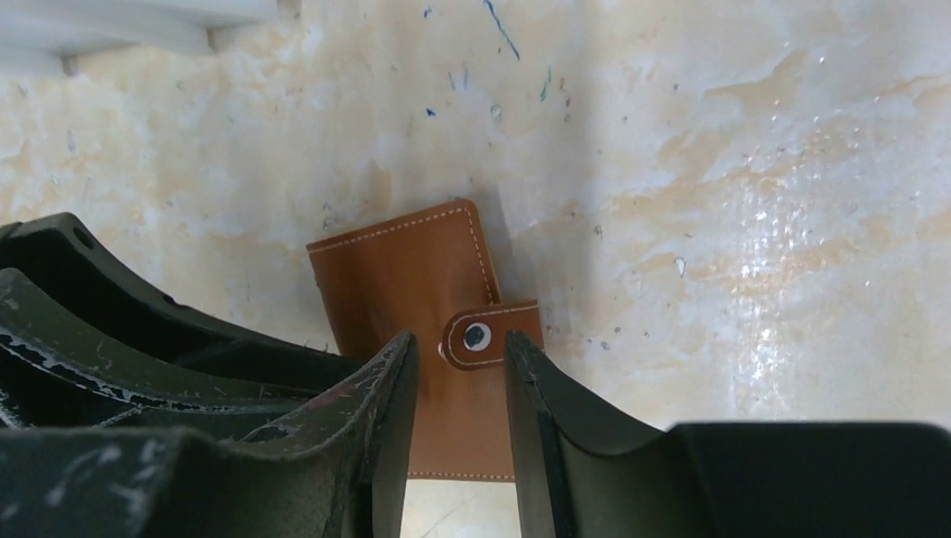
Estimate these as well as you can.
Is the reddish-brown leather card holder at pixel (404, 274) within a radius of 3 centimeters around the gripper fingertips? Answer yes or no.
No
